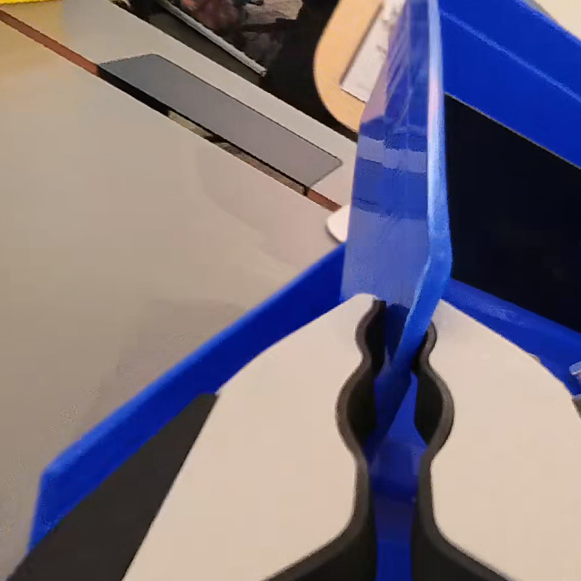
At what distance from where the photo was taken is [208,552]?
0.227 ft

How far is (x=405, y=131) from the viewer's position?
0.174 meters

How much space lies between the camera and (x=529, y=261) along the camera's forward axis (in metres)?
0.257

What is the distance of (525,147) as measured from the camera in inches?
8.82

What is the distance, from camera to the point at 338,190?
2.026 ft

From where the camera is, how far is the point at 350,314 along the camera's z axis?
0.382ft

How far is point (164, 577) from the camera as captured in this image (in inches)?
2.64
